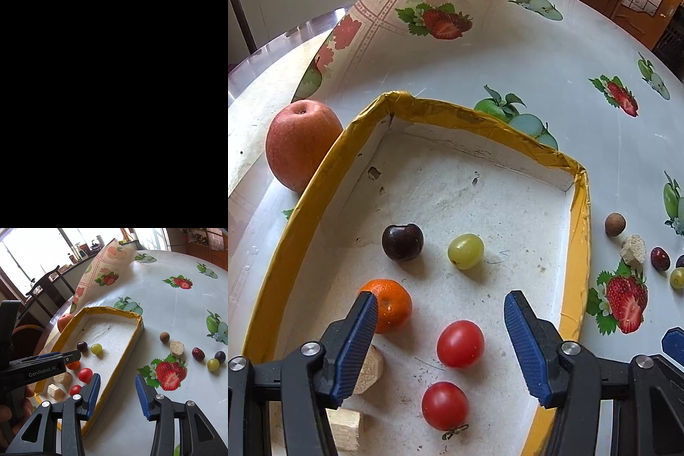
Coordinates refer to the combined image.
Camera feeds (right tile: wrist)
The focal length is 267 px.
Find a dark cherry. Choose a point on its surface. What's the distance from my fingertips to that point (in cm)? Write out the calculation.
Where the fingertips would meet: pixel (439, 297), depth ~ 13.1 cm
Dark cherry: pixel (402, 241), depth ~ 17.7 cm
Forward = object depth - fingertip depth = 17.7 - 13.1 = 4.6 cm
Right of the fingertips ~ -2.5 cm
Down from the fingertips ~ -2.6 cm
Total distance = sqrt(forward**2 + right**2 + down**2) = sqrt(4.6**2 + (-2.5)**2 + (-2.6)**2) = 5.8 cm
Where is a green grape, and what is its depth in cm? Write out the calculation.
Position in the image: (466, 251)
Edges: (449, 260), (483, 243)
Size in the image = sqrt((483 - 449)**2 + (260 - 243)**2) = 38 px
True size ~ 2.6 cm
Depth = focal length * true size / size in the image = 267 * 2.6 / 38 = 18.3 cm
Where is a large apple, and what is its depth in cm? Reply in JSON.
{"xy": [302, 143], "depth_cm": 16.2}
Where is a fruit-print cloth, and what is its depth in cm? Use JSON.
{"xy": [436, 9], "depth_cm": 25.4}
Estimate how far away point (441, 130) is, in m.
0.22
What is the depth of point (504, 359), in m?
0.17
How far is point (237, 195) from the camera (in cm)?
18.2
